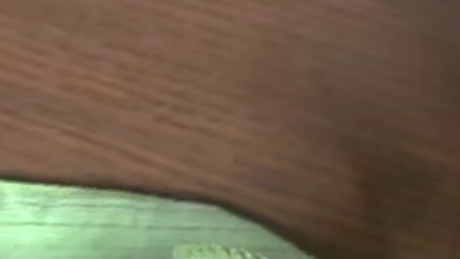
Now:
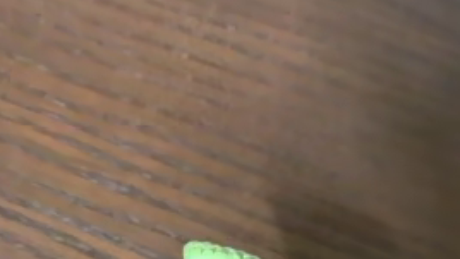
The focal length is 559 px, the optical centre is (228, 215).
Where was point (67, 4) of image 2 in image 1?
out of view
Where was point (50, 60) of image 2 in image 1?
[100, 35]
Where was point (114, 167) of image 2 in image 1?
[147, 103]
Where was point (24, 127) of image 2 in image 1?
[87, 80]
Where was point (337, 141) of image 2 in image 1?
[297, 77]
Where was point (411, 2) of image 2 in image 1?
out of view
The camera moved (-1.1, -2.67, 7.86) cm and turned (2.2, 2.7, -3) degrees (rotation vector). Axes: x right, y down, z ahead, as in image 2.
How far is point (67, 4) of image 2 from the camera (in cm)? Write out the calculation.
Match in image 1: out of view, so can't triangulate
Estimated depth ≈ 16.7 cm
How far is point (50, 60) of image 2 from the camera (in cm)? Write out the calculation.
Match in image 1: (100, 35)
Lens distortion: small
With the camera's turn undone = (100, 35) rotated by (-2.2, -2.7, 3) degrees = (83, 49)
Shift in x = 83 − 50 = 33 px
Pixels from centre = 83 − 228 = -145 px
Depth = (focal length × move right − pixels from centre × move ahead) / shift = (559 × (-1.1) − (-145) × 7.86) / 33 = (-614.9 − (-1139.7)) / 33 = 524.8 / 33 = 15.9 cm
